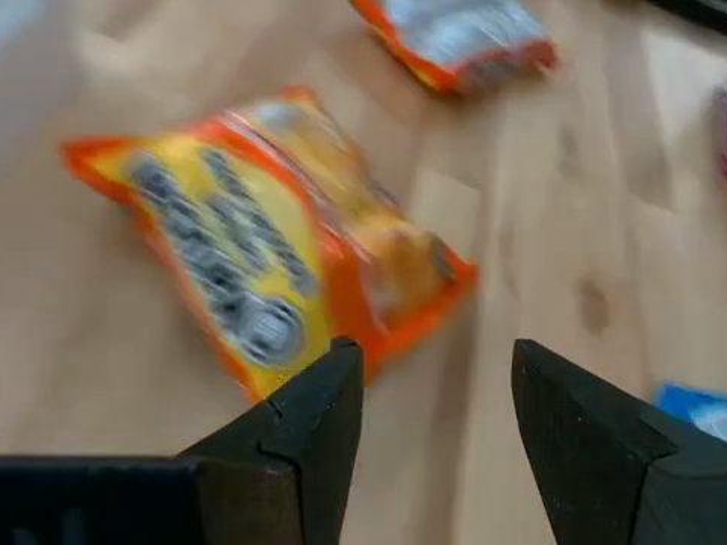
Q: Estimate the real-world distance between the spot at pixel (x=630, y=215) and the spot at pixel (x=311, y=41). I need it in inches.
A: I'd say 9.2 inches.
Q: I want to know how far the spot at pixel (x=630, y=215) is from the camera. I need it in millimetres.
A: Roughly 302 millimetres from the viewpoint.
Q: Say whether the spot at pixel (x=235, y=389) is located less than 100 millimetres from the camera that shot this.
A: No.
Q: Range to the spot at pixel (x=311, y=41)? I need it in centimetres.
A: Looks like 32.2 centimetres.
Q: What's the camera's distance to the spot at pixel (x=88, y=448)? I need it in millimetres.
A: 174 millimetres or so.
